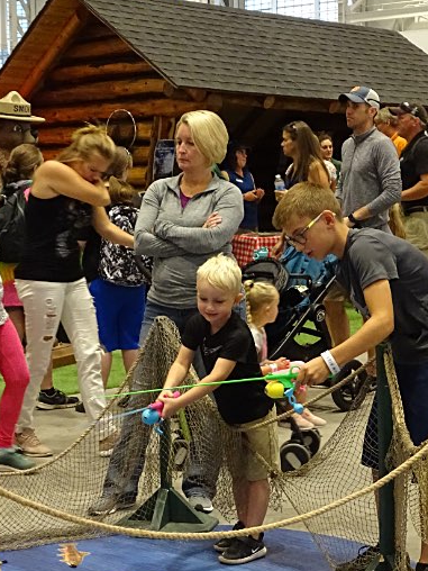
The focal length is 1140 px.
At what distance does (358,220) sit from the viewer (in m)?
6.83

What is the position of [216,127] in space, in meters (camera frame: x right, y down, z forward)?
(0.01, -0.65, 4.74)

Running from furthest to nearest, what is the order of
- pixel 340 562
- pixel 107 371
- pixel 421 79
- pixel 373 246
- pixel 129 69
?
pixel 421 79
pixel 129 69
pixel 107 371
pixel 340 562
pixel 373 246

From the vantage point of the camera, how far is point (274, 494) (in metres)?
4.62

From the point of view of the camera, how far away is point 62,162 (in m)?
5.49

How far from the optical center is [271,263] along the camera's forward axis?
711 centimetres

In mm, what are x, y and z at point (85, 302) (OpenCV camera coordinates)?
(-637, 87, 5676)

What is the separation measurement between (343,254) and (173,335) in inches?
49.7

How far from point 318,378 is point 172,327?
1326mm

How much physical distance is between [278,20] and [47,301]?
899 cm

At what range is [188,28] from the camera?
11769mm

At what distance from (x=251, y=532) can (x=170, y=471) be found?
169 centimetres

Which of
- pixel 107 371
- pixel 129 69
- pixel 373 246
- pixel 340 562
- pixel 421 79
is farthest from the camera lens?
pixel 421 79

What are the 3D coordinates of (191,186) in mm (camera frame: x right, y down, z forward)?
(-97, -432, 4969)

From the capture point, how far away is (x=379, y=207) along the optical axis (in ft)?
22.4

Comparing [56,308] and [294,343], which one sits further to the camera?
[294,343]

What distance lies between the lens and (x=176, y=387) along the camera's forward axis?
416cm

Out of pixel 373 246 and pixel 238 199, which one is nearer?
pixel 373 246

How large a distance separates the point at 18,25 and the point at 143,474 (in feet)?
109

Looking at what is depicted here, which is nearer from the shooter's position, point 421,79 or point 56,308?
point 56,308

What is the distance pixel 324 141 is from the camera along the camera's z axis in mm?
10710

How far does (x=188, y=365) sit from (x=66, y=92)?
7816 mm

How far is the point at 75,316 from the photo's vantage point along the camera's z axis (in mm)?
5652
